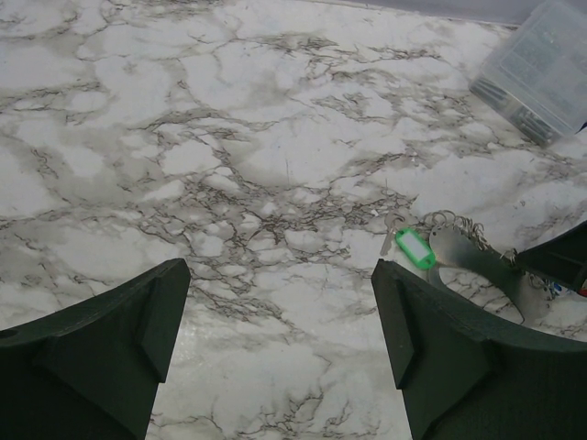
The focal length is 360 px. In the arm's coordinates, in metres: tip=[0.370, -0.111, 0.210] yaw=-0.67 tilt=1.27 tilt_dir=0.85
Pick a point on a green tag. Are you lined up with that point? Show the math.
Green tag: at (410, 242)
Going straight down, the gripper lands at: (256, 326)
Error right in the picture ~ 0.154 m
Error up in the picture ~ 0.086 m
Picture right, in the arm's axes = (cos(yaw), sin(yaw)) = (cos(-0.67), sin(-0.67)) = (0.784, -0.621)
Picture up, in the arm's axes = (-sin(yaw), cos(yaw)) = (0.621, 0.784)
Move = error right * picture right + error up * picture up = 0.154 * (0.784, -0.621) + 0.086 * (0.621, 0.784) = (0.174, -0.028) m
New position = tip + move = (0.370, -0.111) + (0.174, -0.028) = (0.544, -0.139) m
Length of the move = sqrt(0.174**2 + (-0.028)**2) = 0.176 m
Lined up (within 0.02 m)? 0.176 >= 0.02, so no
